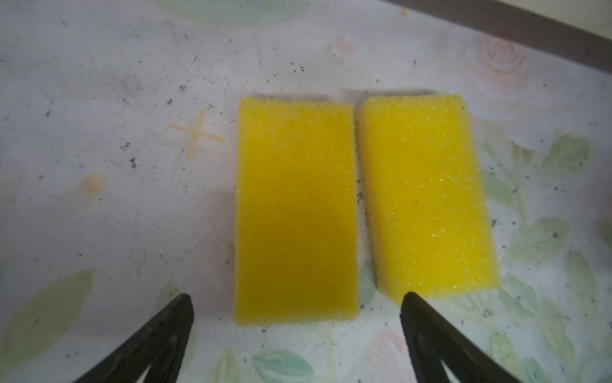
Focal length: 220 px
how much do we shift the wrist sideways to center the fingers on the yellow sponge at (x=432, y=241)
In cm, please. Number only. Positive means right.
7.9

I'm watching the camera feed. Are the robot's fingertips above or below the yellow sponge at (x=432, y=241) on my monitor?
below

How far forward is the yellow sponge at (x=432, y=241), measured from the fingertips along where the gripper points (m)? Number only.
0.035

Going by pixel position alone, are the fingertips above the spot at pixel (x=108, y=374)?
yes

